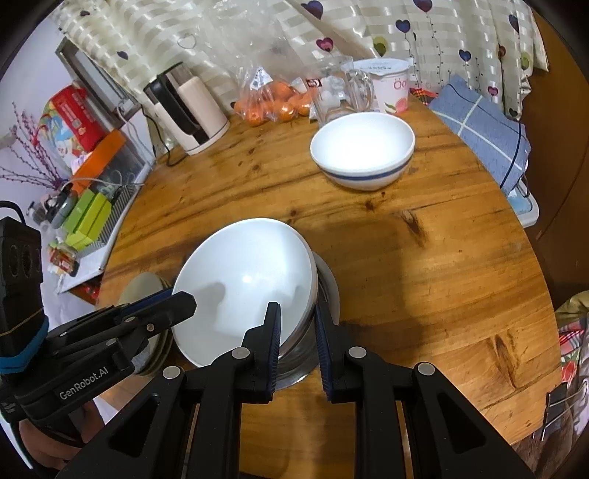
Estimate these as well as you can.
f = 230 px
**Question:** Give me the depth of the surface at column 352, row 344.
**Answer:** 8.5 cm

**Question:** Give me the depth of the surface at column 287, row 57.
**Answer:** 36.3 cm

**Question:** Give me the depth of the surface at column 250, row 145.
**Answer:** 40.7 cm

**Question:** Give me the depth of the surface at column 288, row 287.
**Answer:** 15.9 cm

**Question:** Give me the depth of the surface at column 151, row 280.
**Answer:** 26.0 cm

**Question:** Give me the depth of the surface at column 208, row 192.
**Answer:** 37.2 cm

